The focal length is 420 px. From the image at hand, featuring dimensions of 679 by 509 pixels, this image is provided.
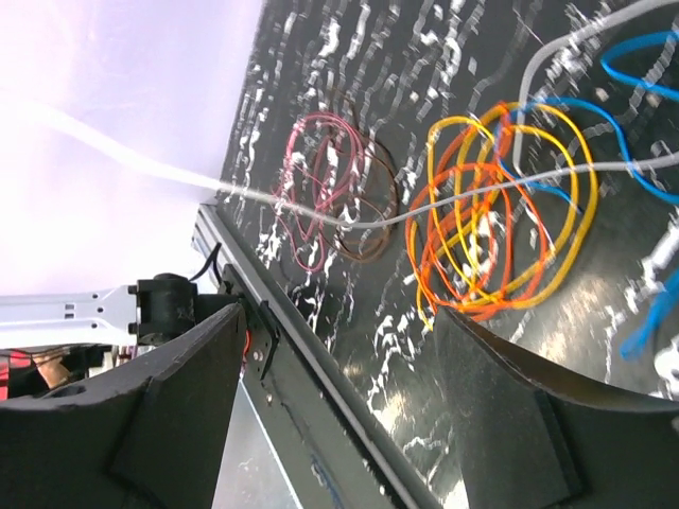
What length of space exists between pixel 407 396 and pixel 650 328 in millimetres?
182

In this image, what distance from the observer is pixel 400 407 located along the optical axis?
0.341 meters

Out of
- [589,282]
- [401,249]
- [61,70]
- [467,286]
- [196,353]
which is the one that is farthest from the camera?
[61,70]

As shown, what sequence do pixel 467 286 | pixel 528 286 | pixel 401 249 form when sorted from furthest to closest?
pixel 401 249 → pixel 467 286 → pixel 528 286

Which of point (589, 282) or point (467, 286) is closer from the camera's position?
point (589, 282)

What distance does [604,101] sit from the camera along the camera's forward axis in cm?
23.0

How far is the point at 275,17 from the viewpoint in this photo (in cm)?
58.9

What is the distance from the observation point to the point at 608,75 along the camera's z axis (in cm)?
23.0

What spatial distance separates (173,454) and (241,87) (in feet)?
2.238

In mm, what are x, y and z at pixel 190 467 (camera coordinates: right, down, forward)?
(-36, 48, 95)

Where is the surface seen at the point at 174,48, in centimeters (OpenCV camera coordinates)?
(-26.8, -33.4, 65.1)

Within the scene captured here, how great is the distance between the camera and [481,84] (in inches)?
11.73

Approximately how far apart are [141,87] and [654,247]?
27.91 inches

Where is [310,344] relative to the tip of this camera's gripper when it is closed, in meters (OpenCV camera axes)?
(-0.035, 0.074, 0.310)

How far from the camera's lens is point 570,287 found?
0.783 feet

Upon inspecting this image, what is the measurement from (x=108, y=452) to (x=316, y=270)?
39.4 centimetres

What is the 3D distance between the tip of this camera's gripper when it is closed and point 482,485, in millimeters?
70

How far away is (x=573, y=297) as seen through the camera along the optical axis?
0.237 meters

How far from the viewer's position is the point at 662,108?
0.208m

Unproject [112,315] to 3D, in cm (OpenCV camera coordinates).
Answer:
(-25.9, 6.3, 46.3)

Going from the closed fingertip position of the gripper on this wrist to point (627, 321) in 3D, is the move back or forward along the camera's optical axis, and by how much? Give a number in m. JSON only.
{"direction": "forward", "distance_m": 0.065}

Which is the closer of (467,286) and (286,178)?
(467,286)

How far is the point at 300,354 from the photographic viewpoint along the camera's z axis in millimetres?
474

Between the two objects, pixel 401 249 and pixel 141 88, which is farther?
pixel 141 88

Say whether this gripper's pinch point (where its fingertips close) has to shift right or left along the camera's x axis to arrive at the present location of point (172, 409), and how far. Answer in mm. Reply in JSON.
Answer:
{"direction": "left", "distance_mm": 34}

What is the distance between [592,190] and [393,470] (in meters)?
0.266

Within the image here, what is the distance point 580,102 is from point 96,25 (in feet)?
2.144
